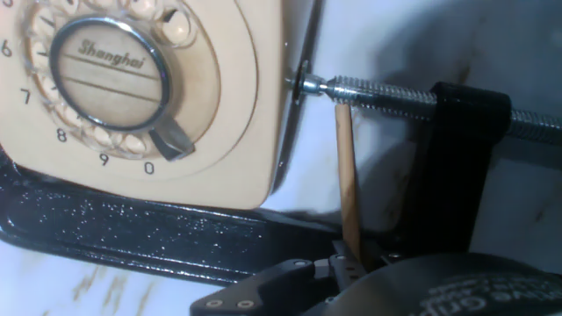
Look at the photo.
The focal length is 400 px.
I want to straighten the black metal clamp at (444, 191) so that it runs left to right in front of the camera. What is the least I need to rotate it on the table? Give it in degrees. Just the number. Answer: 81
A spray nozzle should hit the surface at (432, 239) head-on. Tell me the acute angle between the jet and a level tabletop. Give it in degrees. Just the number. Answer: 83
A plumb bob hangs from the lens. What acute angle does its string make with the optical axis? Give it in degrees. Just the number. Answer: 4
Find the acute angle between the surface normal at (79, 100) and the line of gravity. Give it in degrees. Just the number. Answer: 26
